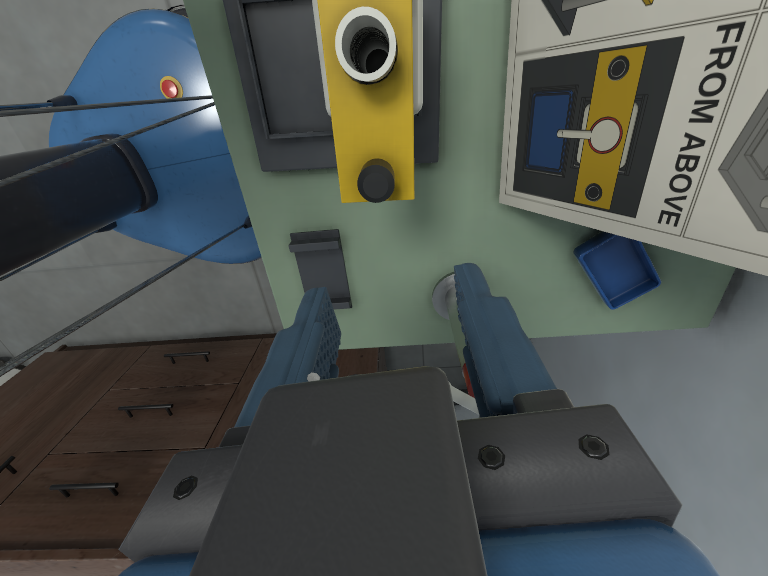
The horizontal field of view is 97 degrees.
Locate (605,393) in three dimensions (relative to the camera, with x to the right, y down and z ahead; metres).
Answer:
(0.399, 0.190, 0.616)

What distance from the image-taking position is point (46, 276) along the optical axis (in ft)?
4.264

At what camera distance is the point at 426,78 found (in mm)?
253

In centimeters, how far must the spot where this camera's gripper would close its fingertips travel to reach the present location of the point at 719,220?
17.3

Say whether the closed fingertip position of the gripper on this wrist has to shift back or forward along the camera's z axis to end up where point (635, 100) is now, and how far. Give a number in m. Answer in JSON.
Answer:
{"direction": "forward", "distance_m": 0.032}

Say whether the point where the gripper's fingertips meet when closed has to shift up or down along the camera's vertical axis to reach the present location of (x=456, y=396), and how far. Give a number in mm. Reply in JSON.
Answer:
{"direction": "down", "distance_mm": 61}

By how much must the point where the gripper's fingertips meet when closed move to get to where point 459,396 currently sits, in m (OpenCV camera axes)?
(0.042, 0.061, 0.055)

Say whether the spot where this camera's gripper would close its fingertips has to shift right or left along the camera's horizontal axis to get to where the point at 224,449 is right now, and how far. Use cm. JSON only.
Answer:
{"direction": "left", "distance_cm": 4.0}

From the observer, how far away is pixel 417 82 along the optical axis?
165mm

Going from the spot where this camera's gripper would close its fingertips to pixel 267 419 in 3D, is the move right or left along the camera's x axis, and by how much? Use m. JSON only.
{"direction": "left", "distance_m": 0.022}

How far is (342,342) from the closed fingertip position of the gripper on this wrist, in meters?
0.252

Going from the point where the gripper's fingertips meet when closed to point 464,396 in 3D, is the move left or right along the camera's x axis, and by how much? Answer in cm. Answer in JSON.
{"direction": "right", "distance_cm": 4.6}

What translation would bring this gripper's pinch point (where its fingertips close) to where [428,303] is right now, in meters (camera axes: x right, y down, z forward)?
(0.043, 0.010, 0.209)

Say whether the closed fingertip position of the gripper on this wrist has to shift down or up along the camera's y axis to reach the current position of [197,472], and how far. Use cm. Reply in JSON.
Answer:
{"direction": "down", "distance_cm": 3.3}

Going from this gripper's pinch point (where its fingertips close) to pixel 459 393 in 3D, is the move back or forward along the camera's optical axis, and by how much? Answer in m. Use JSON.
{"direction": "forward", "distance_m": 0.055}

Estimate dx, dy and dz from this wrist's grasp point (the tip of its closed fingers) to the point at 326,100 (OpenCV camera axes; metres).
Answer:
(-0.034, -0.100, 0.014)

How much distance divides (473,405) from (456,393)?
0.015 m

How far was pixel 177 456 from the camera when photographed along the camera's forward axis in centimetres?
7.6
